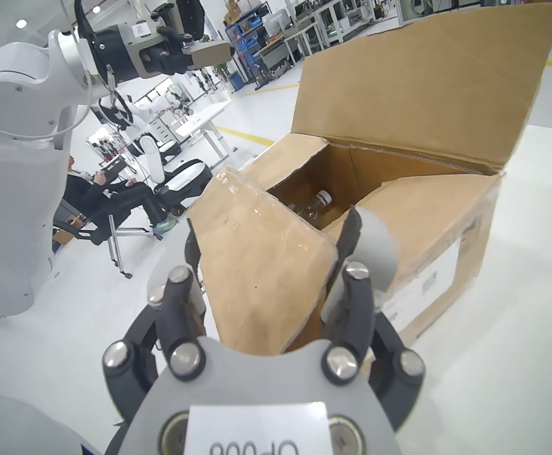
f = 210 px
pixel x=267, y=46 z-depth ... 4.231 meters.
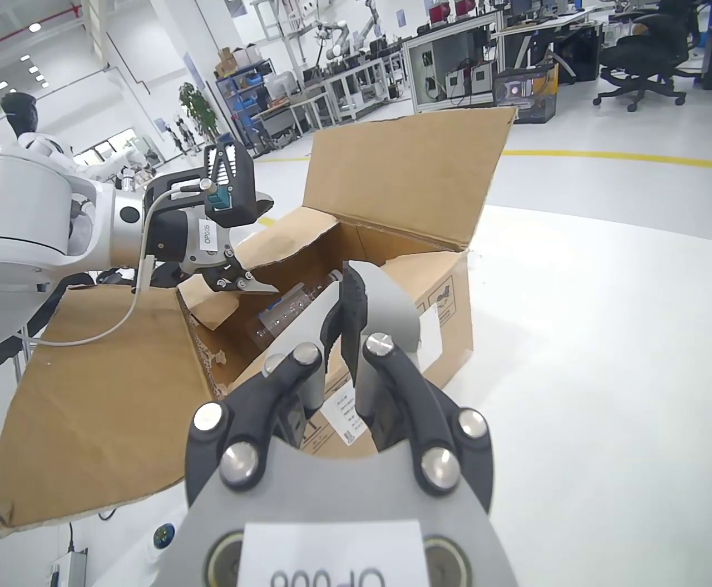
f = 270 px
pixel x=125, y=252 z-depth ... 0.241 meters.
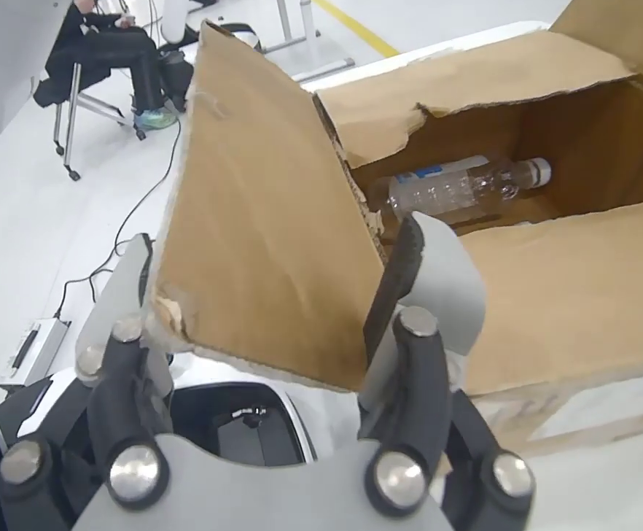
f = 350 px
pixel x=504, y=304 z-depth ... 0.169 meters.
